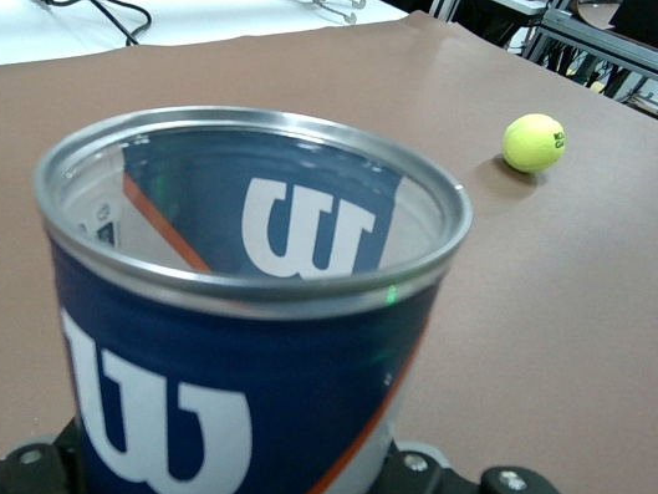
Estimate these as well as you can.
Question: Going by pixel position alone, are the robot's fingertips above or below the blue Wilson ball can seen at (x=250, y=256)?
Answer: Below.

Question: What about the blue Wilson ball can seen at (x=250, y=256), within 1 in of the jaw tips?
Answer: No.

